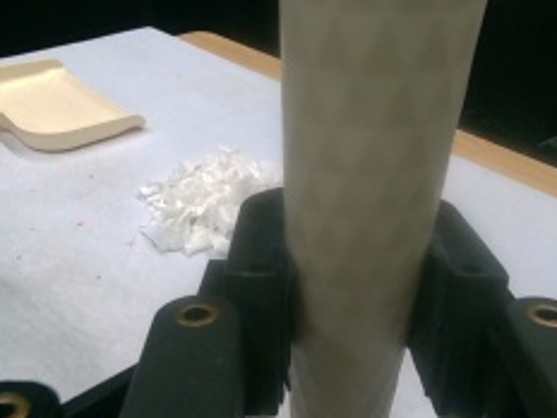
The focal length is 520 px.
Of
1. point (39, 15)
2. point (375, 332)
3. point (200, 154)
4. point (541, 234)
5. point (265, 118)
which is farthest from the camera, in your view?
point (39, 15)

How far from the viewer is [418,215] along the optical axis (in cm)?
7.6

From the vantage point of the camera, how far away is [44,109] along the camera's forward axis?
0.516m

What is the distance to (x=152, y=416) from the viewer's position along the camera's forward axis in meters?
0.054

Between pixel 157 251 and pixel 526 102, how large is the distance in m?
1.758

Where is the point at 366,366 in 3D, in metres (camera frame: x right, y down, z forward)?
(0.016, 0.028, 0.092)

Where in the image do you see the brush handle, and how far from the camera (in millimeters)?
(378, 171), 69 millimeters

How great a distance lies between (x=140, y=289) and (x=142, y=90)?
0.310m

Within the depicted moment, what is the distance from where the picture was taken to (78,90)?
0.560 m

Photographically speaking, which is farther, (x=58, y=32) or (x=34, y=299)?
(x=58, y=32)

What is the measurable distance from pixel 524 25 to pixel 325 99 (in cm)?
193.4

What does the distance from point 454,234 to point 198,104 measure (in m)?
0.497

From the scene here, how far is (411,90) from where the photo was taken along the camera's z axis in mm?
63

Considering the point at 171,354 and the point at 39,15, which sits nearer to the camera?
the point at 171,354

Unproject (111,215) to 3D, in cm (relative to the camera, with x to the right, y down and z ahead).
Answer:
(-12.2, 0.5, 38.8)

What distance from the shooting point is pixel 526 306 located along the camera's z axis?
0.072m

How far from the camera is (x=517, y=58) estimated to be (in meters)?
1.773

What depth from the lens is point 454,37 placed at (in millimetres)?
61
